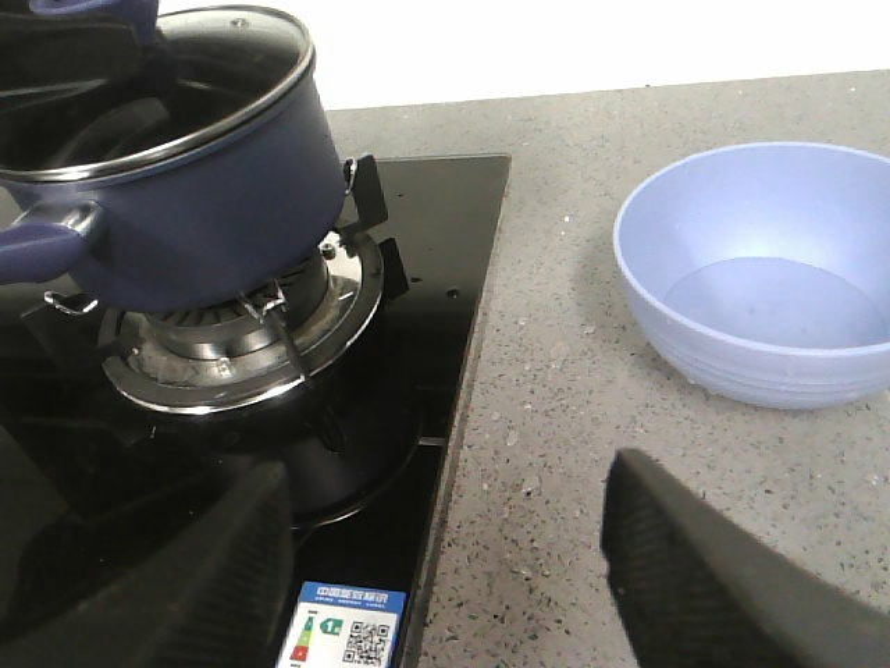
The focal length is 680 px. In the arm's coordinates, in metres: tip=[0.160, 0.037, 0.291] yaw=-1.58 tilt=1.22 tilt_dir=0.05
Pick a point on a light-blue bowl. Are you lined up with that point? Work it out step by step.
Light-blue bowl: pixel (759, 270)
Spot straight below the gripper: below the picture
Error right in the picture ≈ 0.149 m
Error up in the picture ≈ 0.231 m
Picture right, in the arm's axes = (cos(yaw), sin(yaw)) = (cos(-1.58), sin(-1.58)) = (-0.009, -1.000)
Picture up, in the arm's axes = (-sin(yaw), cos(yaw)) = (1.000, -0.009)
Move = error right · picture right + error up · picture up = 0.149 · (-0.009, -1.000) + 0.231 · (1.000, -0.009) = (0.230, -0.151) m
Goal = tip + move = (0.160, 0.037) + (0.230, -0.151) = (0.390, -0.114) m
Length of the move = √(0.230² + (-0.151)²) = 0.275 m
Lined up (within 0.02 m)? 0.275 ≥ 0.02, so no
